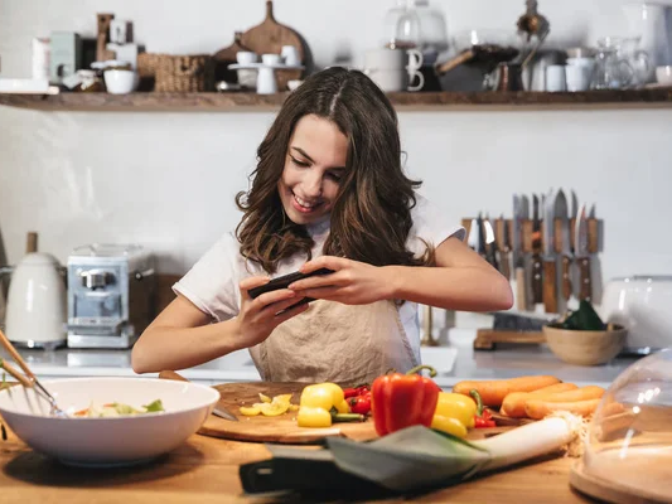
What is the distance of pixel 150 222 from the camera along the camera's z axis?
3.91 metres

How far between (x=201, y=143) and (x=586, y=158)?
1.43 meters

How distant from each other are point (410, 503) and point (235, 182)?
266 cm

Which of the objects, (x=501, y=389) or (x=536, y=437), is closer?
(x=536, y=437)

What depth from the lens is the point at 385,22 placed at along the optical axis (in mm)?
3689

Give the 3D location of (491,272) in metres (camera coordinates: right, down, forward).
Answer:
(0.33, 0.04, 2.22)

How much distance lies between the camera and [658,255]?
371 cm

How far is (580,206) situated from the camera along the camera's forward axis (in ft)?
12.2

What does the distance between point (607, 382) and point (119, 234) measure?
1902 mm

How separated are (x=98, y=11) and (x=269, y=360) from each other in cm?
202

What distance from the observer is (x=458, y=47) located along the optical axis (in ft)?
12.1

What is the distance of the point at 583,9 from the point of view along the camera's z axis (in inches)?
145

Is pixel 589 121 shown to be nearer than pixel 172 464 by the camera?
No

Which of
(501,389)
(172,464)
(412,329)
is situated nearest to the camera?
(172,464)

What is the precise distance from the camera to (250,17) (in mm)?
3812

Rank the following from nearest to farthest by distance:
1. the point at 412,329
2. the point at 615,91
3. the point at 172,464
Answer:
the point at 172,464
the point at 412,329
the point at 615,91

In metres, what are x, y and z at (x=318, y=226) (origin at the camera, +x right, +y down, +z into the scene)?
(-0.04, -0.06, 2.44)

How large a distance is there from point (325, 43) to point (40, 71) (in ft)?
3.47

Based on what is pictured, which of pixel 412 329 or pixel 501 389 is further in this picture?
pixel 412 329

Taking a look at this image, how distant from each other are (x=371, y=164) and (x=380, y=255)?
0.67ft

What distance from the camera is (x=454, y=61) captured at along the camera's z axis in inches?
141

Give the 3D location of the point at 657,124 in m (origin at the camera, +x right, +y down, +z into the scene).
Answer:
(1.15, -0.46, 3.69)

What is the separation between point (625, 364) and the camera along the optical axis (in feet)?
11.0
